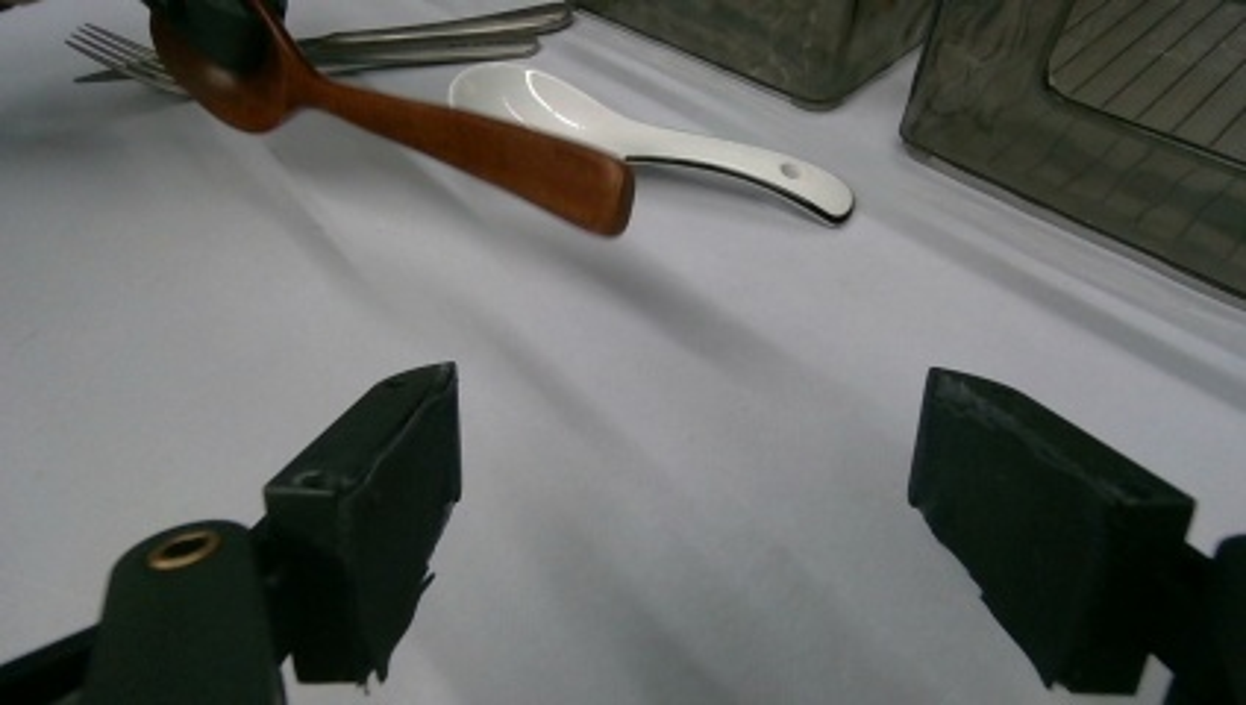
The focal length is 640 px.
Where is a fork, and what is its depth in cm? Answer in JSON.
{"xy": [133, 48], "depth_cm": 31.0}
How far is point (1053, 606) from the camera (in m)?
0.067
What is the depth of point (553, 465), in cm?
14.7
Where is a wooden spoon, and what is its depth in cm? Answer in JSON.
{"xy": [442, 133], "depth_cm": 15.3}
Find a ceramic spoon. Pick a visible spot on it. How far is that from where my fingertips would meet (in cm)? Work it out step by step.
Where the fingertips would meet: pixel (673, 390), depth: about 11.2 cm
Ceramic spoon: pixel (662, 136), depth: about 20.0 cm
Forward = object depth - fingertip depth = 20.0 - 11.2 = 8.8 cm
Right of the fingertips: about 0.4 cm
Down from the fingertips: about -7.4 cm
Total distance = sqrt(forward^2 + right^2 + down^2) = sqrt(8.8^2 + 0.4^2 + (-7.4)^2) = 11.5 cm
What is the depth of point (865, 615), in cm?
11.9
